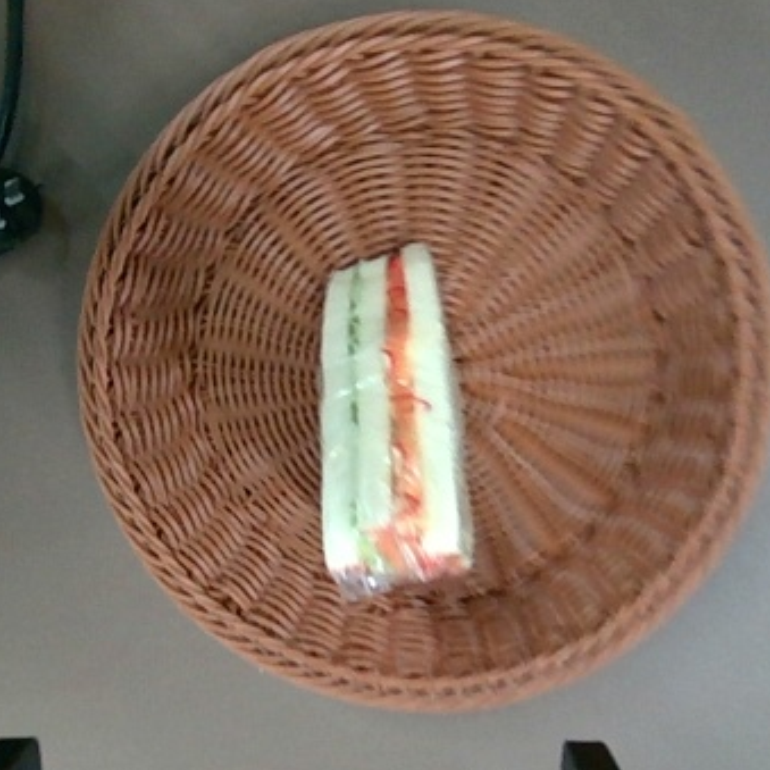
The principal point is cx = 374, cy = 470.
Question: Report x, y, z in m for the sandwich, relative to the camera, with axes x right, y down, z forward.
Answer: (0.010, -0.020, 0.335)

